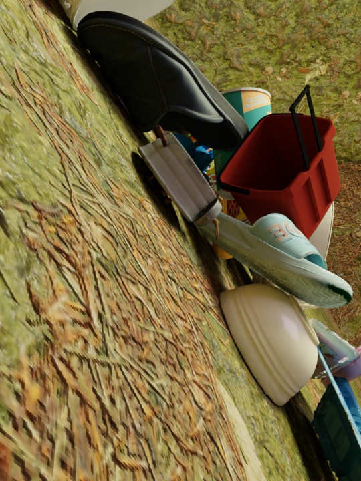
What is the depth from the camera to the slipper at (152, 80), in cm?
77.6
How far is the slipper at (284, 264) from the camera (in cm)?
75.6
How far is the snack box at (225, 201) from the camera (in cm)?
106.5
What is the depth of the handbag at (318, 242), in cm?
97.5
